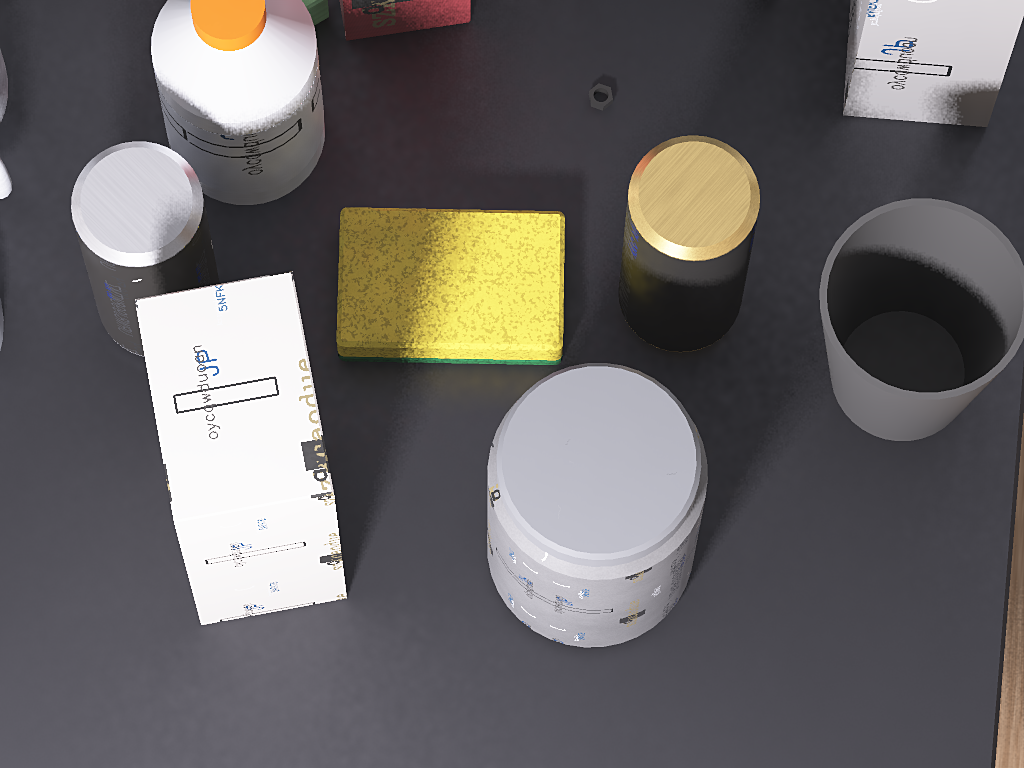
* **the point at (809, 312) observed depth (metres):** 1.86
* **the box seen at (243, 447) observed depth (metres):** 1.67
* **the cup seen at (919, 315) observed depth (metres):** 1.86
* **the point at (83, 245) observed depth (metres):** 1.74
